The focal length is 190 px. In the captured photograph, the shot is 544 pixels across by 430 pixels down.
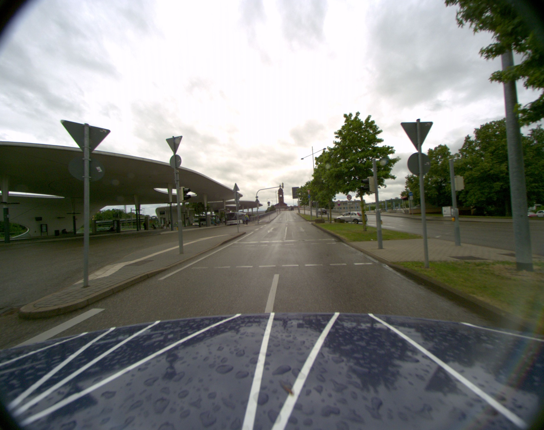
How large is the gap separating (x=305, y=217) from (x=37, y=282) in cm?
3475

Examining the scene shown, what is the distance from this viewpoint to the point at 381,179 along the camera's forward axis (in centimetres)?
1273

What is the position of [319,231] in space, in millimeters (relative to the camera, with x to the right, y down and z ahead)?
(3891, 1186, 16115)

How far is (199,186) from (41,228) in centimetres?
3429

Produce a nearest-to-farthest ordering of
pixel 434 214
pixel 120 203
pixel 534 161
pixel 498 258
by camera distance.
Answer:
1. pixel 498 258
2. pixel 534 161
3. pixel 434 214
4. pixel 120 203

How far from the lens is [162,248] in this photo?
10.4 meters

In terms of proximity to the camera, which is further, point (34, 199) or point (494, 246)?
point (34, 199)

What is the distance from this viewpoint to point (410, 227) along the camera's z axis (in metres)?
16.8

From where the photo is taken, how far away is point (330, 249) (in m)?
8.56

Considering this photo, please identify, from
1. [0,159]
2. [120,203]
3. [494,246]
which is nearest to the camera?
[494,246]

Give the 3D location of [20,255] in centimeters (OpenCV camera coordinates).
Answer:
(-1443, 220, 1091)

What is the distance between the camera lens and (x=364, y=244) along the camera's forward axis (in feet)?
31.1

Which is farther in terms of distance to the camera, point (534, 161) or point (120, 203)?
point (120, 203)

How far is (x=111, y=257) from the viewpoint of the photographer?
8.82 meters

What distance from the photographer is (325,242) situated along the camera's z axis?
34.9 ft

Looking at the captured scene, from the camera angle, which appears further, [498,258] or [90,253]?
[90,253]

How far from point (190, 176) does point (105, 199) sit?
84.3 feet

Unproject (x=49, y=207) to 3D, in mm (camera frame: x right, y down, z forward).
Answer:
(-44458, -1943, 38036)

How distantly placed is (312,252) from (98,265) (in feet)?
28.2

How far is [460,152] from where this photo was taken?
26.8m

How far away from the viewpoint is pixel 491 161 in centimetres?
2233

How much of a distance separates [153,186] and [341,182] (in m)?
26.3

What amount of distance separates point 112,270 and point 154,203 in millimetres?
50488
